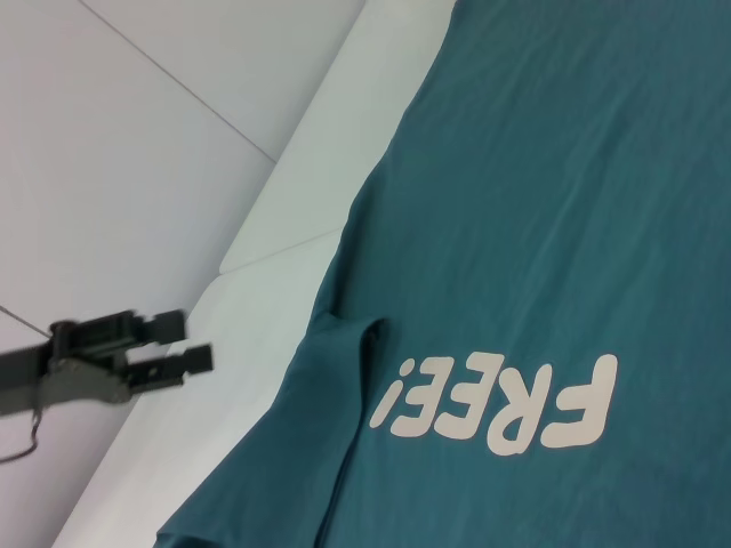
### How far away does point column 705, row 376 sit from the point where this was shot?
I'd estimate 28.3 cm.

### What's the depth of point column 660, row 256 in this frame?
Around 34.0 cm.

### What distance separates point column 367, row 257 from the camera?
It's roughly 59.1 cm from the lens.

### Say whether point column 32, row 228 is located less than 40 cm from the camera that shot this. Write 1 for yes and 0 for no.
0

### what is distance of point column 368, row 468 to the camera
Approximately 41.9 cm.

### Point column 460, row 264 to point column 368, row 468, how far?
Roughly 15.1 cm.

